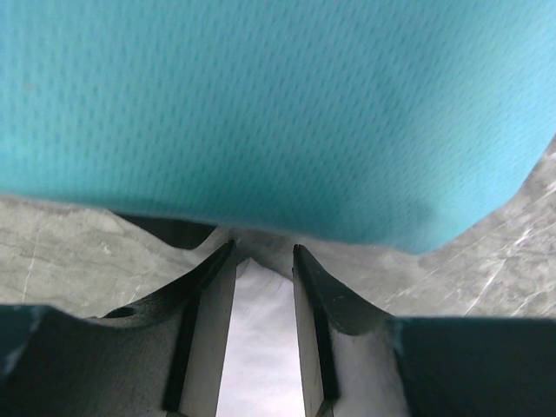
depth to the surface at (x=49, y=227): 14 centimeters
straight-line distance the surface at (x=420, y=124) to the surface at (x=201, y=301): 7 centimeters
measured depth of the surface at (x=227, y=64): 5 centimeters
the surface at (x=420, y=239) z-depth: 7 centimeters
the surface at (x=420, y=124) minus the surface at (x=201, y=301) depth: -3 centimeters
